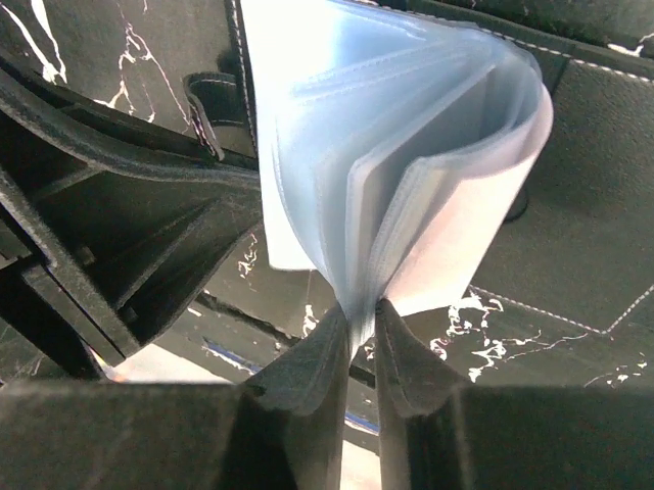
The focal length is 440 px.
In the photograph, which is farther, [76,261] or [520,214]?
[520,214]

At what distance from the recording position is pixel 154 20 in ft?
0.536

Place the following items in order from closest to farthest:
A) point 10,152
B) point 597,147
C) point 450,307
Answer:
point 10,152, point 597,147, point 450,307

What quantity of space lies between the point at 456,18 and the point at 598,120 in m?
0.047

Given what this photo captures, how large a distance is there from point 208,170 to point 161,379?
0.467 m

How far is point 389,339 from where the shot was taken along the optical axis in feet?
0.337

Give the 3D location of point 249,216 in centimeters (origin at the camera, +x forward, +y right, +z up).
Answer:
(17.0, -2.8, 1.1)

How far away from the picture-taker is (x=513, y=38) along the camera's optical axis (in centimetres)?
11.0

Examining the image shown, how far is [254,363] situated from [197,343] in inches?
2.22

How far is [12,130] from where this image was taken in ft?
0.311

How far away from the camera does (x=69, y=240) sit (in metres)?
0.117

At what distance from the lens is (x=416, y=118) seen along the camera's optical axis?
0.109 m

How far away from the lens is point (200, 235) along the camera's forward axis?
0.509 feet

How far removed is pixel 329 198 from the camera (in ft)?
0.385

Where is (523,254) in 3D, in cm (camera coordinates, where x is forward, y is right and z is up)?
(15.9, 7.3, -0.4)

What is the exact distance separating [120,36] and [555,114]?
0.160m

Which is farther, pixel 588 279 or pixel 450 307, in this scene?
pixel 450 307

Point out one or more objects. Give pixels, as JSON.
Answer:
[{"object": "fanned clear sleeves", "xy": [392, 143]}]
